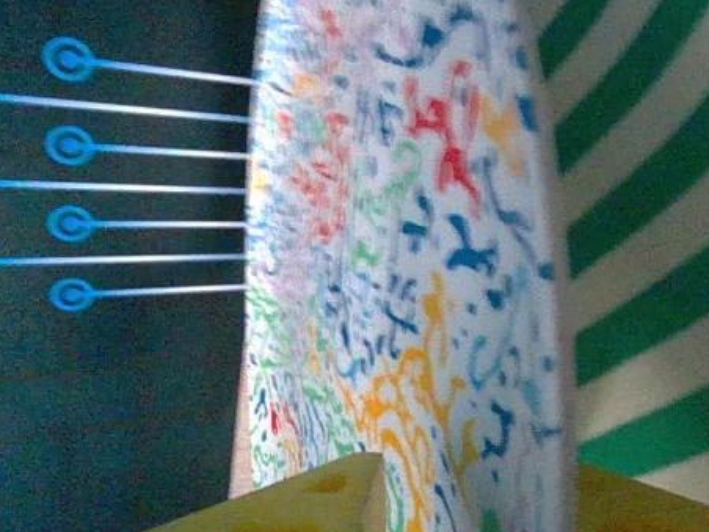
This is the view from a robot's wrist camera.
Q1. To aim the TCP right at the striped plate at (676, 187), is that up or down in the image?
Options: up | down
A1. up

Q2. How far forward along the tool axis does the striped plate at (676, 187) sit relative to the gripper's fingertips?
Options: 0.5 inches | 1.1 inches
A2. 1.1 inches

Q3. Please report the left/right offset of the striped plate at (676, 187) from the gripper.
Options: right 1.5 inches | left 1.5 inches
A3. right 1.5 inches

